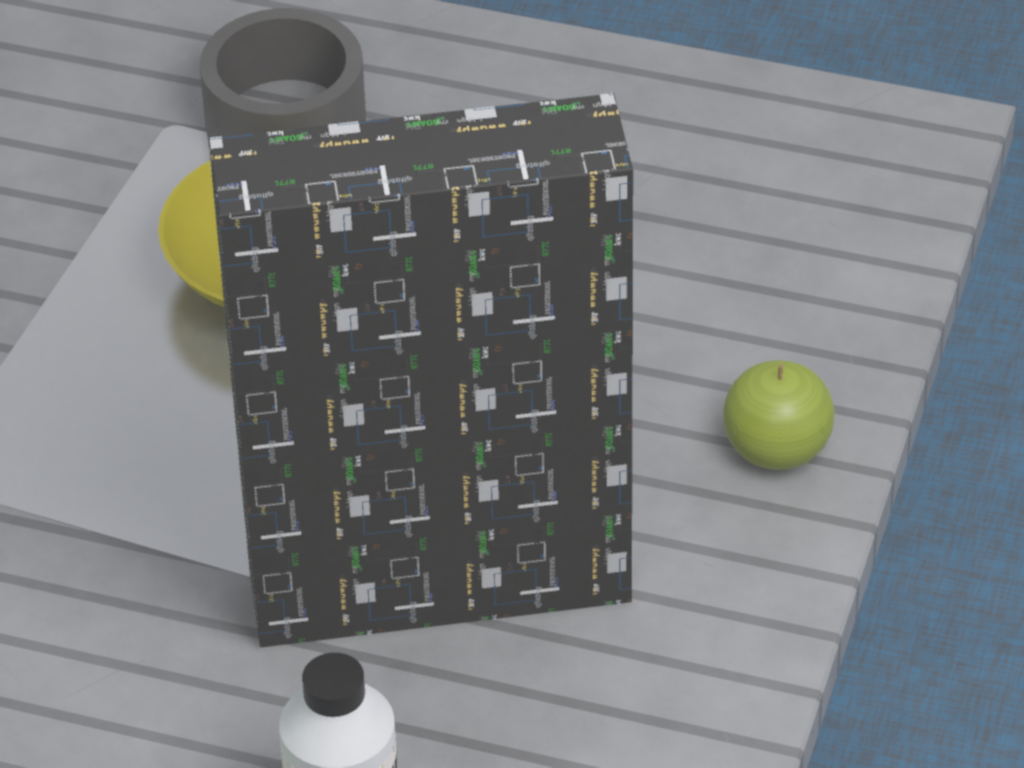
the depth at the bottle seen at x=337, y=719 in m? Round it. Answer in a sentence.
The bottle seen at x=337, y=719 lies at roughly 2.0 meters from the camera.
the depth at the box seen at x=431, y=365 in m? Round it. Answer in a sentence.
The box seen at x=431, y=365 lies at roughly 2.0 meters from the camera.
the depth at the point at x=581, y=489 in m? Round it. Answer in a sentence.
The point at x=581, y=489 lies at roughly 2.1 meters from the camera.
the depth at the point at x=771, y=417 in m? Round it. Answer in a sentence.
The point at x=771, y=417 lies at roughly 2.2 meters from the camera.
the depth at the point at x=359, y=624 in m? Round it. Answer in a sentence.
The point at x=359, y=624 lies at roughly 2.1 meters from the camera.
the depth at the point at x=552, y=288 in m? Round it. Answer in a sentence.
The point at x=552, y=288 lies at roughly 2.0 meters from the camera.
